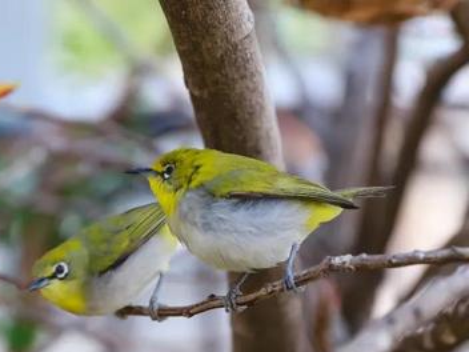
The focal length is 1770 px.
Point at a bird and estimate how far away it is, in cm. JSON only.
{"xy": [241, 210], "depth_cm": 74.1}
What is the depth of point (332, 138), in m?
1.095
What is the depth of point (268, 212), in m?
0.729
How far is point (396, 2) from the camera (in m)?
0.744
